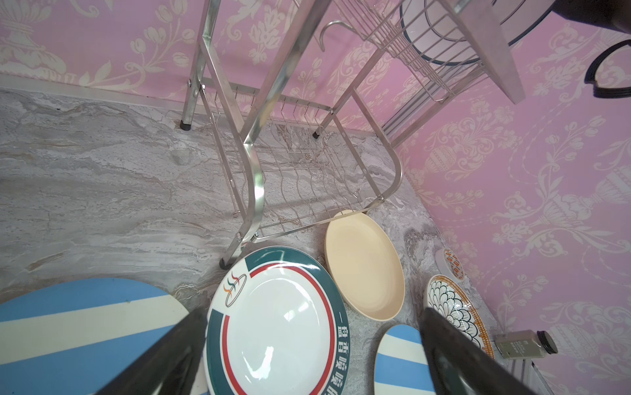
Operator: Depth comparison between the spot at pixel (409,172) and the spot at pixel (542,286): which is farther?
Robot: The spot at pixel (409,172) is further away.
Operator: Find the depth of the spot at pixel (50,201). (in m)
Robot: That's 0.233 m.
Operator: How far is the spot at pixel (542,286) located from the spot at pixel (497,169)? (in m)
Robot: It's about 0.321 m.
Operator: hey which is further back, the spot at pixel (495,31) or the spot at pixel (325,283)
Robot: The spot at pixel (325,283) sits farther back.
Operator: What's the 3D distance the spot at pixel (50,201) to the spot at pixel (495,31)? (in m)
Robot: I get 0.419 m.
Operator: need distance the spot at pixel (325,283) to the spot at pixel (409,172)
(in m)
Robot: 0.637 m or so.
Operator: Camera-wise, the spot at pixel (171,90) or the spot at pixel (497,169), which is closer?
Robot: The spot at pixel (171,90) sits closer.
